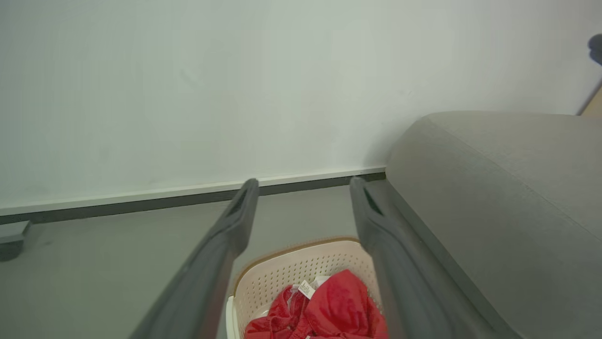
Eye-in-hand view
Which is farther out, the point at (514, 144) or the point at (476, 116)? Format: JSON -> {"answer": "point at (476, 116)"}
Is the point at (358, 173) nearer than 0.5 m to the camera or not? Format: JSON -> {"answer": false}
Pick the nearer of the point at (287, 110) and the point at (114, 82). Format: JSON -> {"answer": "point at (114, 82)"}
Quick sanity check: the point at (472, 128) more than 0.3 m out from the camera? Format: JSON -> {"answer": true}
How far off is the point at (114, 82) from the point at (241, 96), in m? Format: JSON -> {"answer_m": 0.242}
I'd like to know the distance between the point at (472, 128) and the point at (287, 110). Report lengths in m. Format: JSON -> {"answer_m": 0.445}
